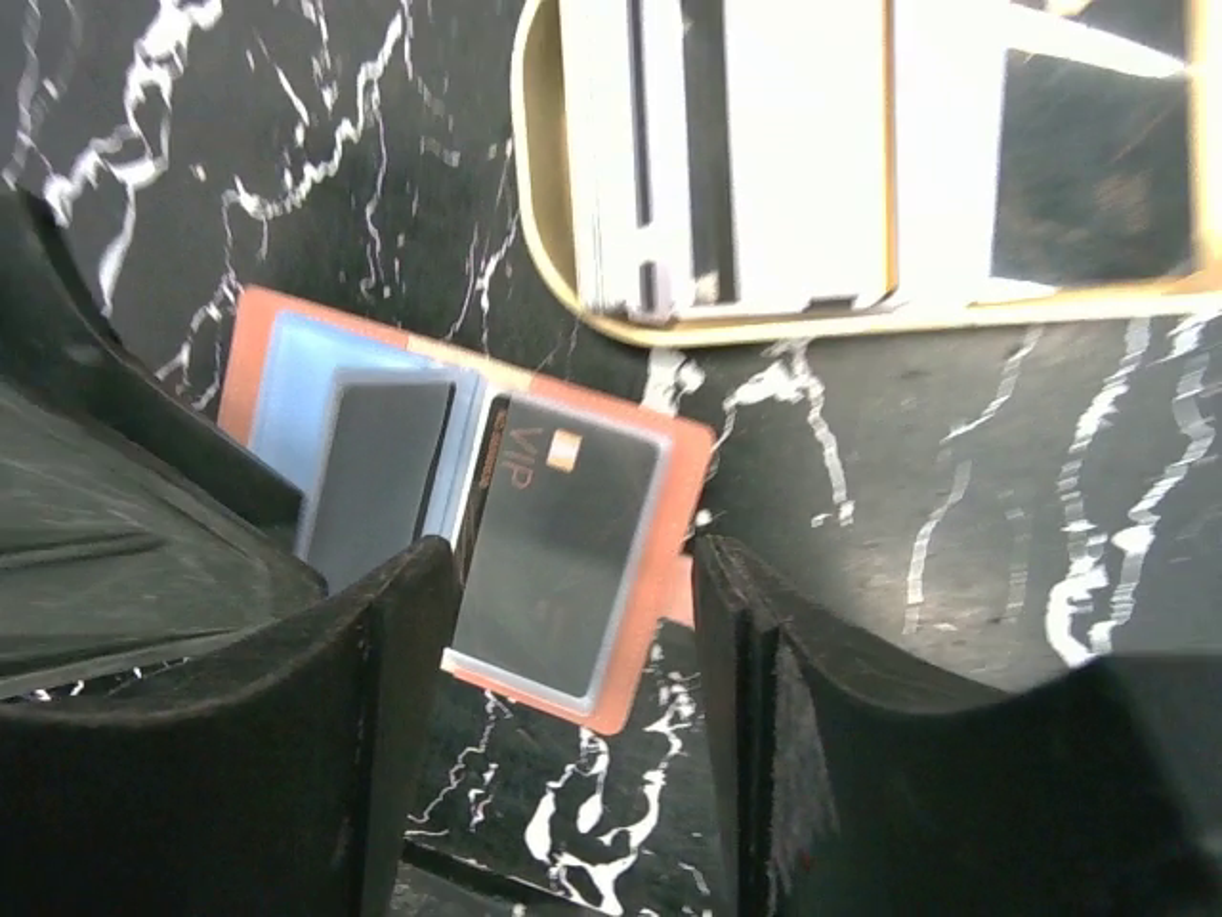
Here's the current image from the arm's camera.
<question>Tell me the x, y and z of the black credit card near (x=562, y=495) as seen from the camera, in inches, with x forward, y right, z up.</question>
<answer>8.9, -0.6, -0.4</answer>
